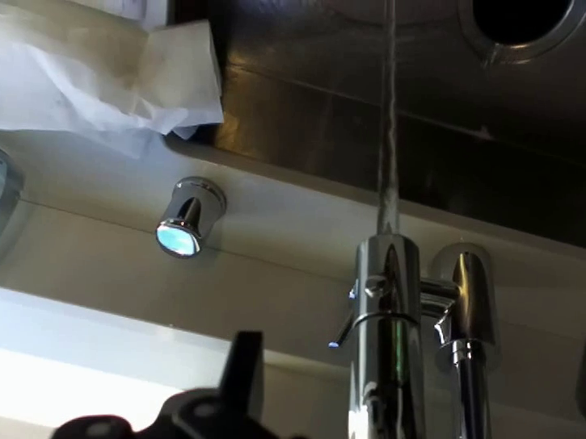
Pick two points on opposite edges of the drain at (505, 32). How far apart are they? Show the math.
True span ≈ 10.0 cm
Edge pixels: (463, 32), (571, 32)
Apparent span = 571 - 463 = 108 px
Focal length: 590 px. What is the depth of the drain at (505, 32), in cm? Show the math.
Distance = focal length · true span / apparent span = 590 · 10.0 / 108 = 54.6 cm
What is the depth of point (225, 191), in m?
0.513
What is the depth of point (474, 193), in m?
0.571
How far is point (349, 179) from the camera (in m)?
0.528
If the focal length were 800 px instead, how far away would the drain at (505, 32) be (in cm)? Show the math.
Distance = focal length · true span / apparent span = 800 · 10.0 / 108 = 74.1 cm
